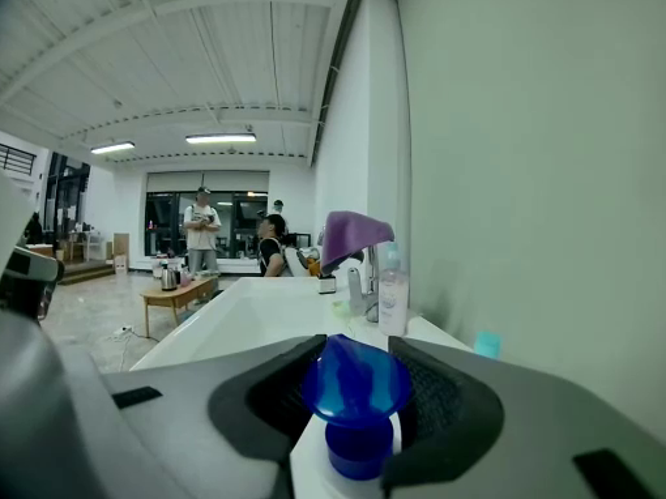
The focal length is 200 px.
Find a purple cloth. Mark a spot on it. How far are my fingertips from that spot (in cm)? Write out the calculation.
Where the fingertips would meet: at (346, 331), depth ≈ 10.7 cm
Purple cloth: at (351, 231), depth ≈ 43.1 cm
Ahead = object depth - fingertip depth = 43.1 - 10.7 = 32.4 cm
Right of the fingertips ≈ -0.7 cm
Down from the fingertips ≈ -6.9 cm
Distance = √(ahead² + right² + down²) = √(32.4² + (-0.7)² + (-6.9)²) = 33.1 cm
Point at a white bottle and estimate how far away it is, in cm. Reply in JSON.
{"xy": [395, 290], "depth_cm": 36.2}
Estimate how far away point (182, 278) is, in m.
1.643
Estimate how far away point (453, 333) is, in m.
0.515
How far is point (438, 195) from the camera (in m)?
0.603
